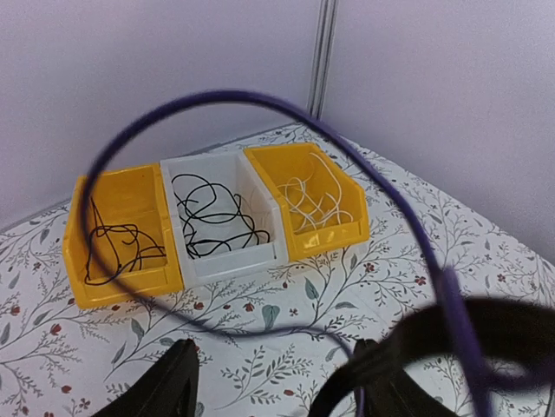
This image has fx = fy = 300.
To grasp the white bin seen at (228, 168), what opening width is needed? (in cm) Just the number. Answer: 11.7
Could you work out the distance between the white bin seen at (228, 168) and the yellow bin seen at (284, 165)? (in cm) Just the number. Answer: 8.8
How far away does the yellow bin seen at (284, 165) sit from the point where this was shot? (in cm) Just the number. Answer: 44.9
